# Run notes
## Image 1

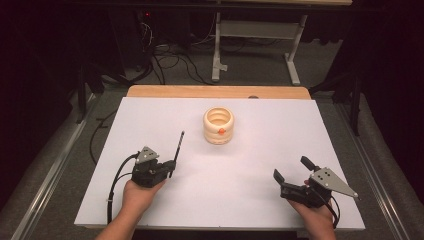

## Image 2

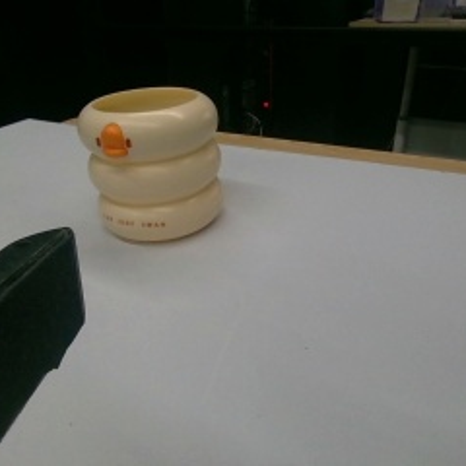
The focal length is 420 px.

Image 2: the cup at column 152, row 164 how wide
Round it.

~10 centimeters.

